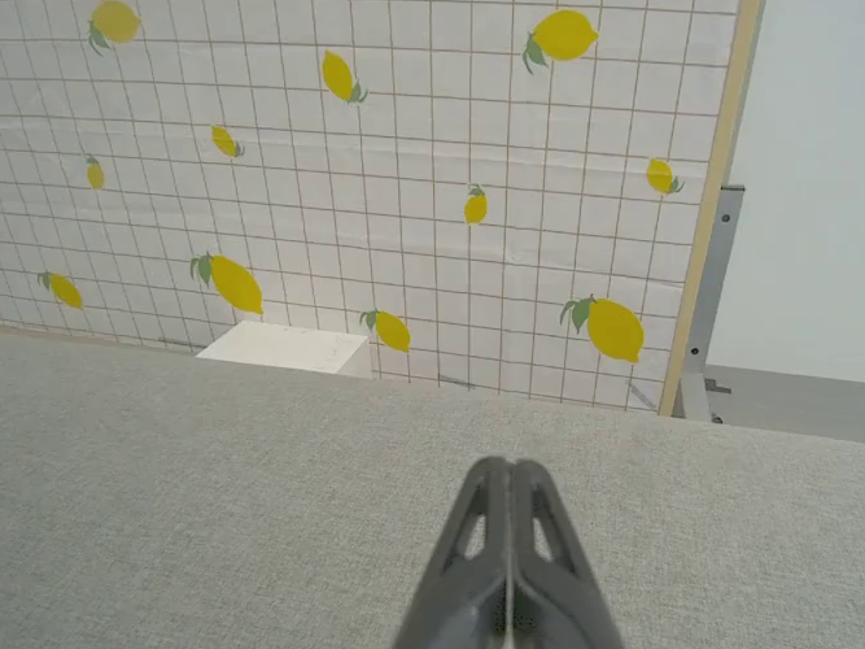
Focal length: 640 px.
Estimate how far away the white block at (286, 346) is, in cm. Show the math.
Physical span ≈ 24.7 cm
Edges: (217, 338), (371, 357)
Span in pixels = √((371 − 217)² + (357 − 338)²) = 155 px
Depth = focal length × physical span ÷ span in pixels = 640 × 24.7 ÷ 155 = 102.0 cm
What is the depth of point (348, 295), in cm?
98.5
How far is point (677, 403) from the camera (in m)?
0.982
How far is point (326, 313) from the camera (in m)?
1.012
